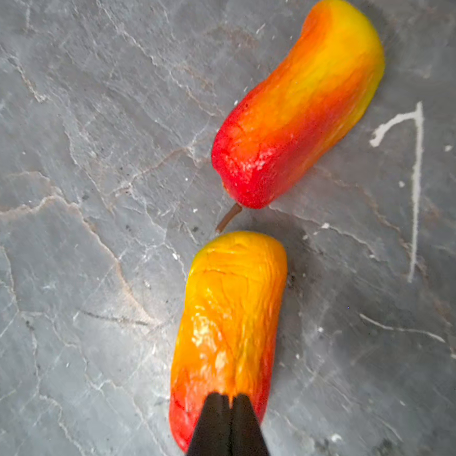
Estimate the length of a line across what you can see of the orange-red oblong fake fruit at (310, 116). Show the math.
Physical span ≈ 3.6 cm
Opposite edges: (264, 80), (340, 139)
Span in pixels = √((340 - 264)² + (139 - 80)²) = 96 px
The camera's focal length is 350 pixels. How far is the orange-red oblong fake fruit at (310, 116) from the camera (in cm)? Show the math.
Distance from the camera = focal length × physical span / span in pixels = 350 × 3.6 / 96 = 13.1 cm
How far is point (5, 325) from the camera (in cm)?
18.4
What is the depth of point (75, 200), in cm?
17.9
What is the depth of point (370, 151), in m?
0.149
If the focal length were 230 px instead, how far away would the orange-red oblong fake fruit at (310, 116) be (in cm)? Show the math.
Distance from the camera = focal length × physical span / span in pixels = 230 × 3.6 / 96 = 8.6 cm
